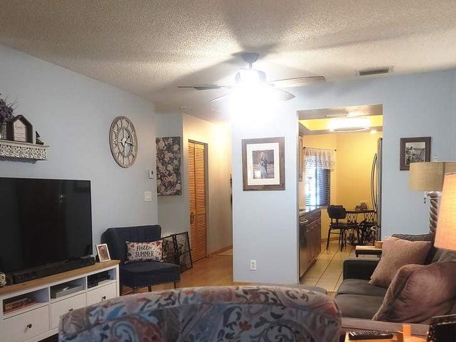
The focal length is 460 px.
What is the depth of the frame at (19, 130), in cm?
387.2
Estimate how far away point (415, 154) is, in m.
5.037
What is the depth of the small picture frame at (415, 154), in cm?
505.0
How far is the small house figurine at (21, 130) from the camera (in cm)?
387.2
